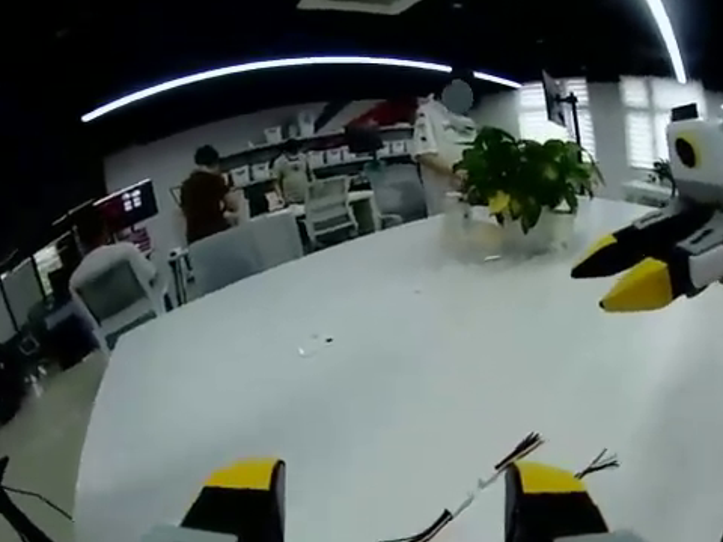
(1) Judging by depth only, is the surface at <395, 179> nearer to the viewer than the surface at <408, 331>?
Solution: no
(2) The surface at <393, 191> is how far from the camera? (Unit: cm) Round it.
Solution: around 319 cm
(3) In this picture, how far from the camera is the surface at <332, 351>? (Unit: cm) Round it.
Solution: around 49 cm
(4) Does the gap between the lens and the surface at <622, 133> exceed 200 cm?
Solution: yes
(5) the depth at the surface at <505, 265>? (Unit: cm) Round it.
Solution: around 70 cm
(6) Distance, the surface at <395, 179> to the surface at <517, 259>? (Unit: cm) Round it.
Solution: around 266 cm
